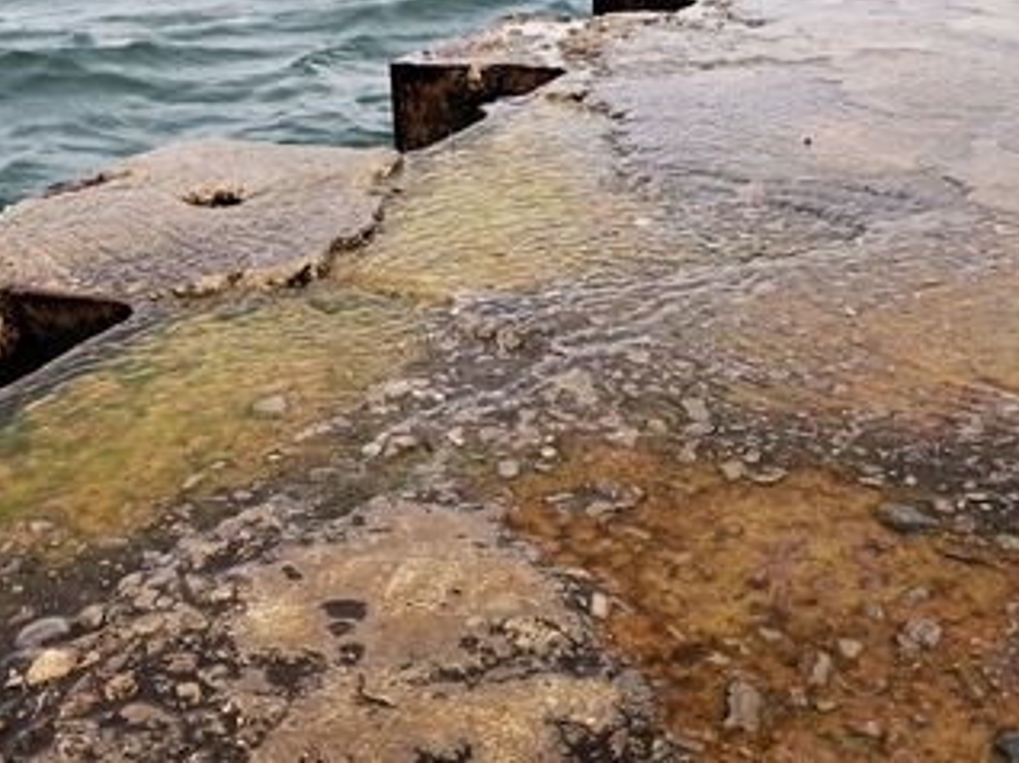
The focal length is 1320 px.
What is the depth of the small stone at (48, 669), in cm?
108.1
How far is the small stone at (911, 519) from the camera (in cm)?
125.1
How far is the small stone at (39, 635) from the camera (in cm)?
112.1
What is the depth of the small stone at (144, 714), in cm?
102.1
